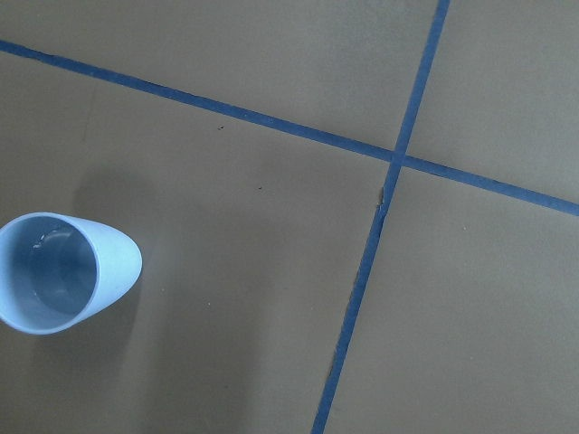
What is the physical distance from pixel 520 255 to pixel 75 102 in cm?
42.0

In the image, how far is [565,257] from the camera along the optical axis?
364 millimetres

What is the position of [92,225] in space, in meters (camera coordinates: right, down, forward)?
(-0.139, 0.007, 0.294)

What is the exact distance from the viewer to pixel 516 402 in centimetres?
36.0

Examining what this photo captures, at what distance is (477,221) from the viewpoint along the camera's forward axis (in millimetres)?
367

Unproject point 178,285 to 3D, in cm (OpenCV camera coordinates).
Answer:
(-9.9, 6.2, 37.1)

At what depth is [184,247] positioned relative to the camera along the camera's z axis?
0.372 metres

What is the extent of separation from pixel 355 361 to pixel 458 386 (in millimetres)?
91

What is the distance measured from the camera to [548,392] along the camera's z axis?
360mm

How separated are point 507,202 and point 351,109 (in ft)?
0.525

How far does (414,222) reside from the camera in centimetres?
36.8

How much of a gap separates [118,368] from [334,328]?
19.4 cm

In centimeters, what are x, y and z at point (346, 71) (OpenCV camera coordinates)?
(5.0, -12.9, 37.5)

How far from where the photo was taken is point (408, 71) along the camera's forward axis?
374 mm

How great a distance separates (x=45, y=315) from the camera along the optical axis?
0.963 ft

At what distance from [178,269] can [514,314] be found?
0.972 feet

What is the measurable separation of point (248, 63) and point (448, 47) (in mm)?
180

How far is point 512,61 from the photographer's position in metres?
0.372
